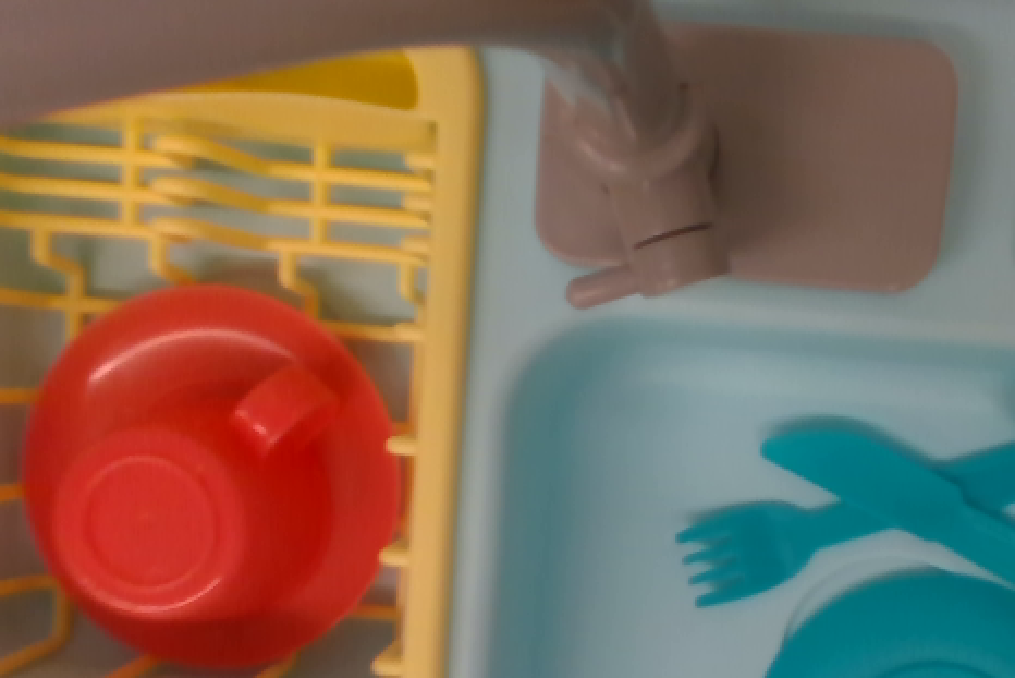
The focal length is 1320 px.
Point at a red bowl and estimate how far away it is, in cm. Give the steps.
Location: (208, 476)
Edge pixels: (76, 341), (347, 612)
Span in the image = sqrt((347 - 76)^2 + (612 - 341)^2) = 383 px
True span ≈ 9.8 cm
Distance = focal length * true span / span in the image = 1320 * 9.8 / 383 = 33.8 cm
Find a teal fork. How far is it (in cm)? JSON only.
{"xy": [767, 541], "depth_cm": 35.5}
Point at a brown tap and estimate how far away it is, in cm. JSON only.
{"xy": [641, 158], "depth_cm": 22.8}
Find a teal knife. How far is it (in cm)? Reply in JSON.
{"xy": [942, 519], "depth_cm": 35.0}
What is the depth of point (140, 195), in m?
0.332
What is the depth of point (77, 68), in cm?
12.6
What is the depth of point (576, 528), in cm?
35.6
